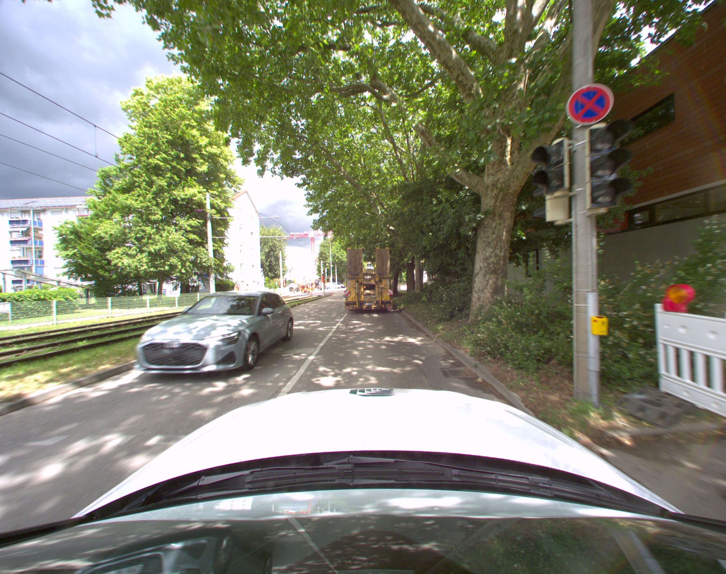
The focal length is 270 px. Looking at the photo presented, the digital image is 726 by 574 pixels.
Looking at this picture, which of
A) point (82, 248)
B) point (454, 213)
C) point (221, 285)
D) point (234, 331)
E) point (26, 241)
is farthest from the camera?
point (26, 241)

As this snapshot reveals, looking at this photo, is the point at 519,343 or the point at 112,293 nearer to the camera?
the point at 519,343

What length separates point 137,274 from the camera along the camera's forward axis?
1955 cm

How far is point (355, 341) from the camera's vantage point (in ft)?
23.8

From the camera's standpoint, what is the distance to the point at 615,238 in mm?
10239

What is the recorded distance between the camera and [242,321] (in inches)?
205

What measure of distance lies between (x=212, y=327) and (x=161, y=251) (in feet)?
72.3

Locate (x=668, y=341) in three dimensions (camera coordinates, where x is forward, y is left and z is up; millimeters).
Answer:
(2959, -3275, -601)

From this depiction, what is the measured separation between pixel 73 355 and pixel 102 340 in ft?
9.71

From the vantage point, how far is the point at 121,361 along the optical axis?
198 inches

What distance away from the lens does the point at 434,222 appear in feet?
27.4

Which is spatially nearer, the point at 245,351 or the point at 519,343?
the point at 519,343

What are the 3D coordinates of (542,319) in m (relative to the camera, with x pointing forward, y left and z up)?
(4.66, -3.00, -0.57)

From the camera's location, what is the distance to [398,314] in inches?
537

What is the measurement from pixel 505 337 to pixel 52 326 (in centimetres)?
1721

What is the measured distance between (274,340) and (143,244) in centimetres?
2035

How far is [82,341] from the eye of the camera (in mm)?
8390

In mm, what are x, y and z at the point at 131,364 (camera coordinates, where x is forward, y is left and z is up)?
(5057, 4405, -1455)

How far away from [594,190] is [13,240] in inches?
2486

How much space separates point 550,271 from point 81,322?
22928mm

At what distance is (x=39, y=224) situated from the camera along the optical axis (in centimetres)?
3939

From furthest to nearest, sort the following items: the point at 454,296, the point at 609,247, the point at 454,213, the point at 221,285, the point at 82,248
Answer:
the point at 221,285
the point at 82,248
the point at 609,247
the point at 454,296
the point at 454,213
